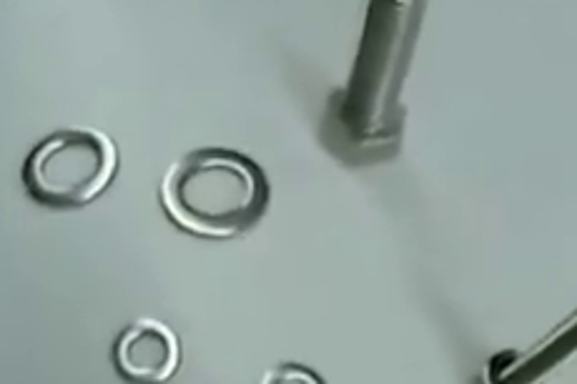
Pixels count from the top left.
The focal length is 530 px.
Suppose the small bolt near <553, 350> and the large bolt near <377, 61> swapped positions. From the camera's view, which side of the large bolt near <377, 61> would the small bolt near <553, 350> sit on, left or right?

Left.

Horizontally in the camera view, the space between the large washers near <219, 194> and the small bolt near <553, 350> lies on which side of the large washers near <219, 194>, right or left?

Right.

In which direction, right or left, would the large bolt near <377, 61> travel across the frame if it were brought toward the middle?

Left.

Would the small bolt near <553, 350> lead if the large washers near <219, 194> and the small bolt near <553, 350> got reeled in toward the camera together?

Yes.

